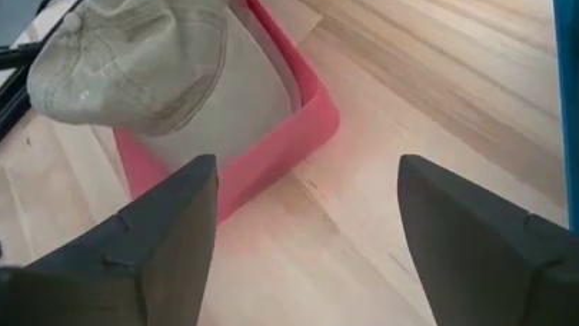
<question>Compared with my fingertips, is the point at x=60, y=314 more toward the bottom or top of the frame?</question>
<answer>The point at x=60, y=314 is nearer the bottom of the frame than the fingertips.</answer>
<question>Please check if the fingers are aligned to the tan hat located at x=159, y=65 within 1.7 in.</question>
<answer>No.</answer>
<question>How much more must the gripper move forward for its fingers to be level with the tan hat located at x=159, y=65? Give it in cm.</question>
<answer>That'd be 25.0 cm.</answer>
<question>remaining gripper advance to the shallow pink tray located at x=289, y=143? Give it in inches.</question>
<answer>About 9.3 in along the axis.</answer>
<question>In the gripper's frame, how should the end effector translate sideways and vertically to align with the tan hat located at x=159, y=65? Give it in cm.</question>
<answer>To line the gripper up with the tan hat located at x=159, y=65 in its own frame, it should move 9.6 cm to the left and 4.8 cm down.</answer>
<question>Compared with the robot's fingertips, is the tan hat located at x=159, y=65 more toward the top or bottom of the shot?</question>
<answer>The tan hat located at x=159, y=65 is nearer the top of the shot than the robot's fingertips.</answer>
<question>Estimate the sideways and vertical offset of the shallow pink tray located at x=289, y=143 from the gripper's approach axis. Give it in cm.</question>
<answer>Go 0.6 cm to the right and 10.9 cm down.</answer>
